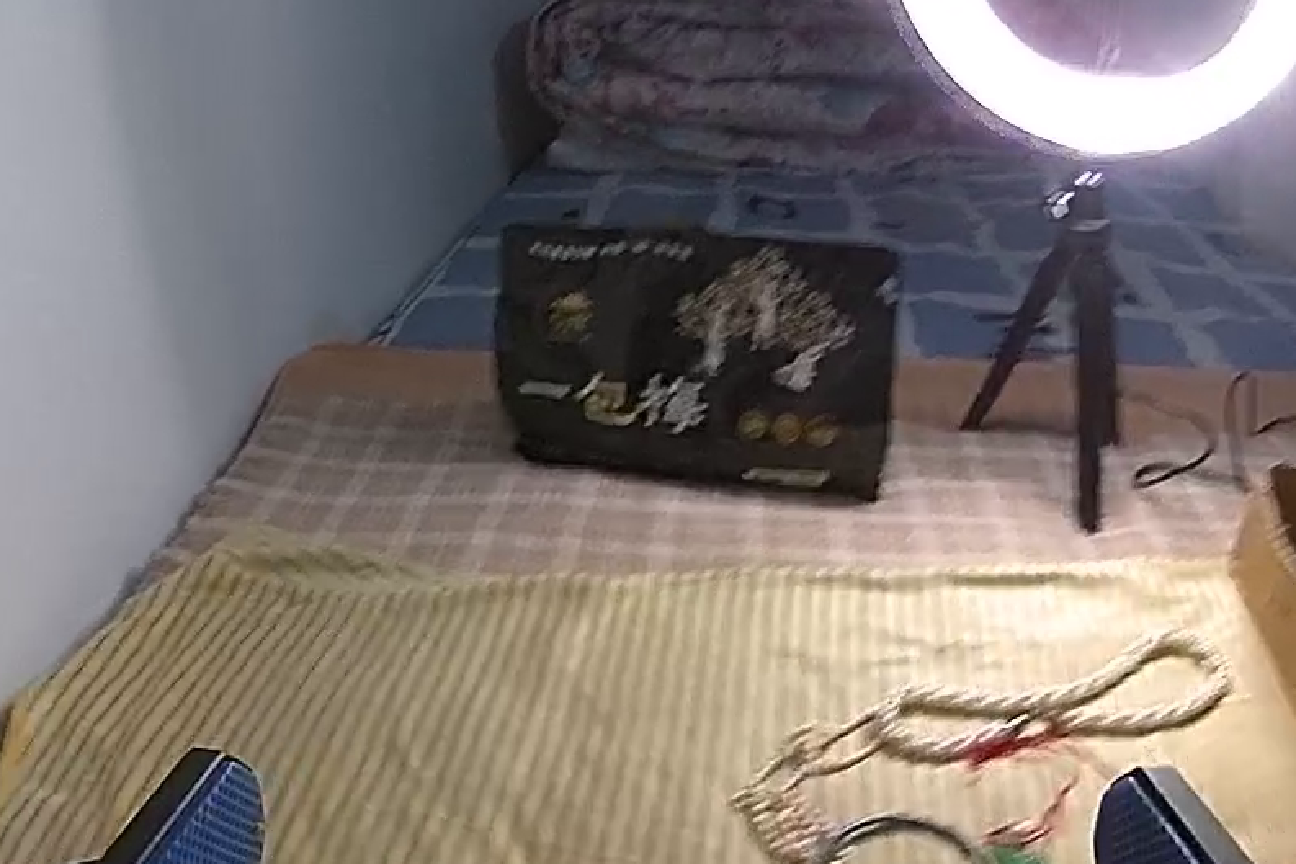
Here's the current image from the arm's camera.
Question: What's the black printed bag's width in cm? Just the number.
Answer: 14.3

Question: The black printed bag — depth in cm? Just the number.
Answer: 57.9

